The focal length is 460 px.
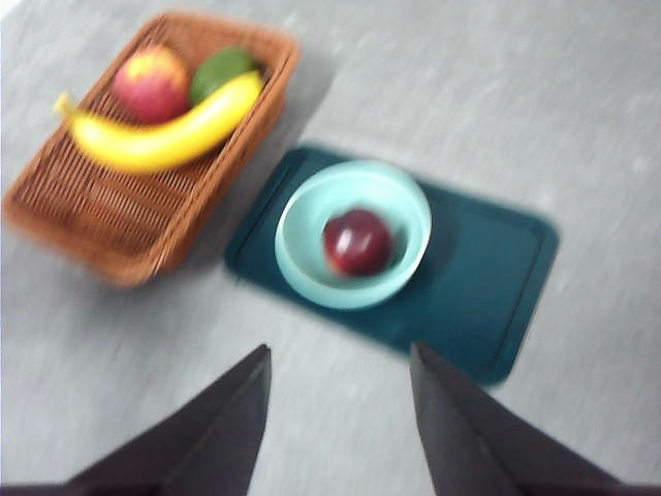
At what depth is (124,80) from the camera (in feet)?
1.504

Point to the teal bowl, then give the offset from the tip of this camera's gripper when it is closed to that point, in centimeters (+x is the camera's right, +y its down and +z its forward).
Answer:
(301, 240), offset (-3.3, -3.5, 26.7)

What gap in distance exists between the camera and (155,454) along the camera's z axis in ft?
0.242

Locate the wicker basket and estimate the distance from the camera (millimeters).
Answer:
(92, 212), 476 millimeters

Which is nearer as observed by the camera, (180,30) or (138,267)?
(138,267)

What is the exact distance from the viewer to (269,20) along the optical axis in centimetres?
57.1

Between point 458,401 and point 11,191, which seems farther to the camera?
point 11,191

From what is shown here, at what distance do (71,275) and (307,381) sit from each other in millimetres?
263

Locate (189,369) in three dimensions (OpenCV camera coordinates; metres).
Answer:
(-0.127, 0.105, 0.399)

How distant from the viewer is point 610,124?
43.2 cm

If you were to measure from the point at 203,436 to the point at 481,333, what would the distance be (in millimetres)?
323

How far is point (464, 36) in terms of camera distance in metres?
0.508

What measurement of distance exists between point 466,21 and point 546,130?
0.552 ft

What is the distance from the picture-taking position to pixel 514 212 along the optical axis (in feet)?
1.331

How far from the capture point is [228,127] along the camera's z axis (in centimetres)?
44.5

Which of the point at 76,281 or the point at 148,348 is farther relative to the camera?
the point at 76,281

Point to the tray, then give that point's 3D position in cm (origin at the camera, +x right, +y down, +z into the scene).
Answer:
(485,299), at (12.0, 4.3, 38.0)

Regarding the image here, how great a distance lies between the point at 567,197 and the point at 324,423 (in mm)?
281

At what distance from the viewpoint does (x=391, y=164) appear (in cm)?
45.3

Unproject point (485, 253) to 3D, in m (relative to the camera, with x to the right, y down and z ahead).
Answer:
(0.125, 0.006, 0.397)
